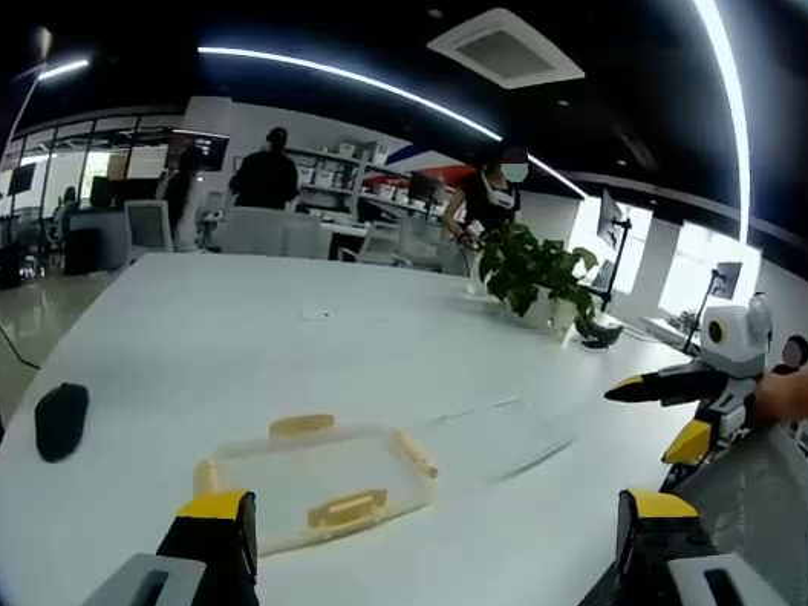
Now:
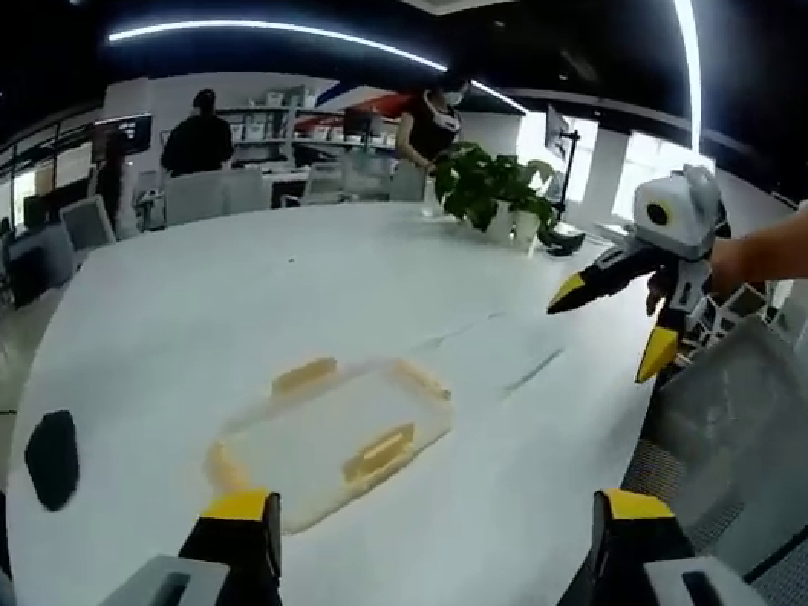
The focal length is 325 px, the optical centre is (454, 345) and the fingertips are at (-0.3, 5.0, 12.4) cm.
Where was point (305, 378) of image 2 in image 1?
[301, 428]
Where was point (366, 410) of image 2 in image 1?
[351, 470]
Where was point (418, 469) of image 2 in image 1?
[385, 533]
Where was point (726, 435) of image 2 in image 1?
[730, 543]
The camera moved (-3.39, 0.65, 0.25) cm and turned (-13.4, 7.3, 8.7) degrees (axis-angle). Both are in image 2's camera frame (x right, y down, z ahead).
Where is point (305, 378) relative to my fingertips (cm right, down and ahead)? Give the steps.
In image 1: (301, 428)
Lens distortion: large, but it has little effect on this depth
With the camera's turn undone = (301, 428) rotated by (13.4, -7.3, -8.7) degrees = (264, 379)
Shift in x = 264 - 305 = -41 px
Pixels from centre = 264 - 454 = -190 px
Depth = (focal length * move right - pixels from centre * move ahead) / shift = (325 * (-3.39) - (-190) * 0.25) / (-41) = (-1101.75 - (-47.5)) / (-41) = -1054.25 / (-41) = 25.7 cm
Right of the camera: about -12.9 cm
Down from the camera: about 2.9 cm
From the fingertips = (right, down, depth) - fingertips = (-12.9, 2.9, 25.7) - (-0.3, 5.0, 12.4) = (-12.6, -2.1, 13.3) cm
Between the fingers? no
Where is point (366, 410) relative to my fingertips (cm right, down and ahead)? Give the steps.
In image 1: (351, 470)
Lens distortion: too large to triangulate
Depth by eye: about 25.7 cm
Right of the camera: about -7.3 cm
Down from the camera: about 5.4 cm
From the fingertips = (right, down, depth) - fingertips = (-7.3, 5.4, 25.7) - (-0.3, 5.0, 12.4) = (-7.0, 0.4, 13.3) cm
Between the fingers? no
